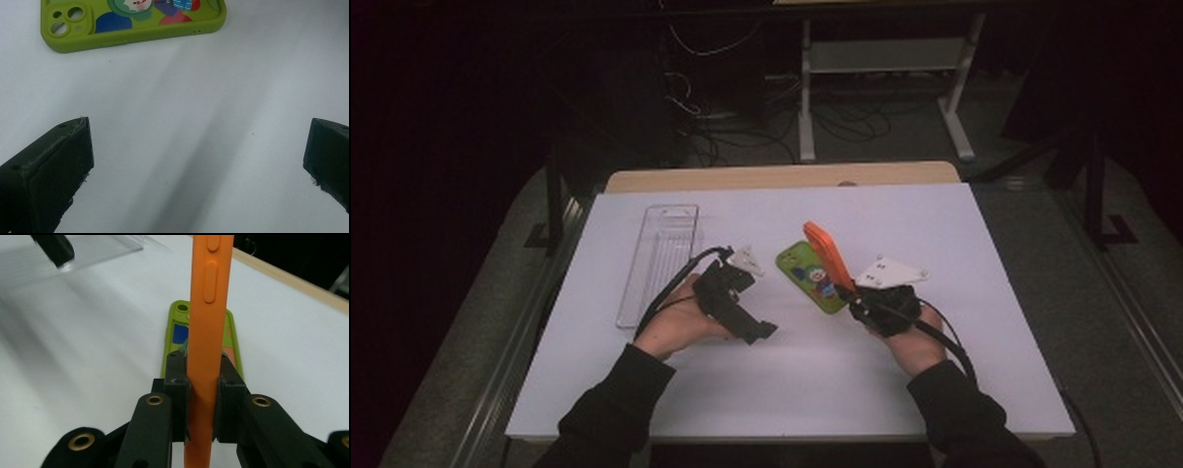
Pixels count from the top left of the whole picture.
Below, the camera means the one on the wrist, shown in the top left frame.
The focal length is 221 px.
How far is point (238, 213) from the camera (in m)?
0.15
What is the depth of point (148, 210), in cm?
14.8
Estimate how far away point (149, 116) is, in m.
0.17
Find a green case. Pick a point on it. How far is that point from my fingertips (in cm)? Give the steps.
Where the fingertips would meet: pixel (197, 125), depth ≈ 11.4 cm
Green case: pixel (131, 19), depth ≈ 17.8 cm
Ahead = object depth − fingertip depth = 17.8 − 11.4 = 6.4 cm
Right of the fingertips ≈ -4.8 cm
Down from the fingertips ≈ -8.1 cm
Distance = √(ahead² + right² + down²) = √(6.4² + (-4.8)² + (-8.1)²) = 11.4 cm
